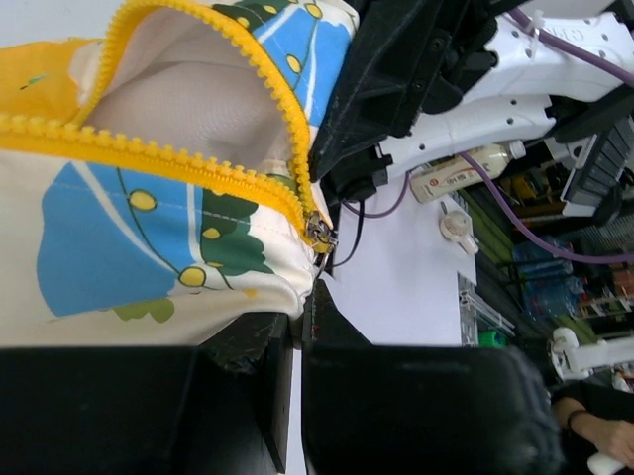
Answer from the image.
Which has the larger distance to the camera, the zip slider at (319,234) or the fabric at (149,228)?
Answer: The zip slider.
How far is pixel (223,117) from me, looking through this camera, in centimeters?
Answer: Approximately 12.2 centimeters.
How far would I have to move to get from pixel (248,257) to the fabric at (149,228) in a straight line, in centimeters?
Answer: Approximately 2.7 centimeters.
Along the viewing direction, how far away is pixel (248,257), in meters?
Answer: Approximately 0.106 meters.
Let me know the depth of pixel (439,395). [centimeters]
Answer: Approximately 3.2 centimeters.
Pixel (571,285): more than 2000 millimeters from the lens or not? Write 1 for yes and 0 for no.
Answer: 1
